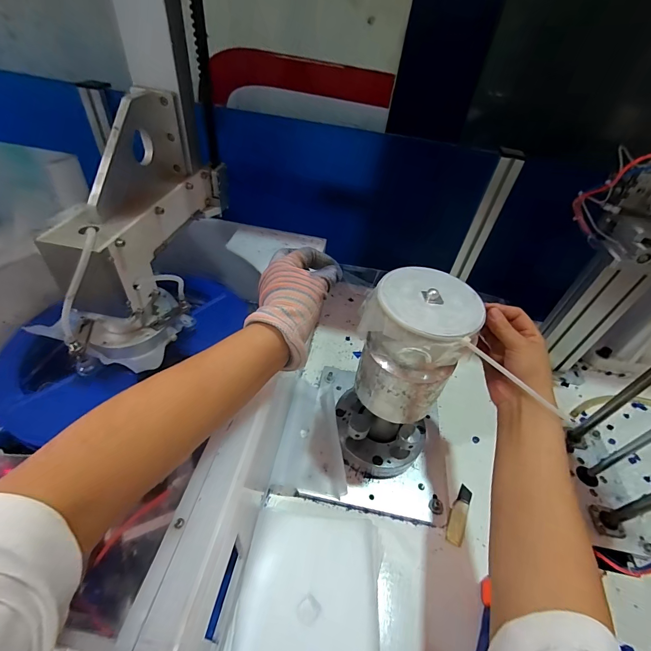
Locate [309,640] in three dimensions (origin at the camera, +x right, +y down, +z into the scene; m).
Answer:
(-0.017, 0.340, 0.361)

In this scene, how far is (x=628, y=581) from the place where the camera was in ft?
1.422

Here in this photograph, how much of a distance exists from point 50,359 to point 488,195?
834mm

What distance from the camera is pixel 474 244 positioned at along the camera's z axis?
69.2cm

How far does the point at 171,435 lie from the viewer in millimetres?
246

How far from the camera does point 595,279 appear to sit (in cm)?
53.3

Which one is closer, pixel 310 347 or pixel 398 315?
pixel 398 315

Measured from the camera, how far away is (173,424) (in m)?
0.246

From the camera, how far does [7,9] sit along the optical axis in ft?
2.289

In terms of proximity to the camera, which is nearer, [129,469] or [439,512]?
[129,469]

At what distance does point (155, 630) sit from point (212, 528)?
64 mm

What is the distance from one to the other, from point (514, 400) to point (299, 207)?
0.556 meters

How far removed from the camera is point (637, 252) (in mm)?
484

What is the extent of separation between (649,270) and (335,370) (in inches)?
20.53

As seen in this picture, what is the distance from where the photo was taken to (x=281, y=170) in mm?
687

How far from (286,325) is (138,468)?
0.506ft

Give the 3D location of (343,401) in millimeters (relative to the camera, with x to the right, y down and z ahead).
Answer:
(28, 122, 532)

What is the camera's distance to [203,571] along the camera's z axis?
24.7 cm

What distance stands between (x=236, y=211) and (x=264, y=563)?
590mm

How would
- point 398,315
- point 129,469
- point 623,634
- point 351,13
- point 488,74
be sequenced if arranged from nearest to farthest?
point 129,469
point 398,315
point 623,634
point 351,13
point 488,74

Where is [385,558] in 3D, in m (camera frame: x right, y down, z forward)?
(0.076, 0.295, 0.422)

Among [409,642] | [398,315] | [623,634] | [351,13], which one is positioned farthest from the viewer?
[351,13]

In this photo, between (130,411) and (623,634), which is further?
(623,634)
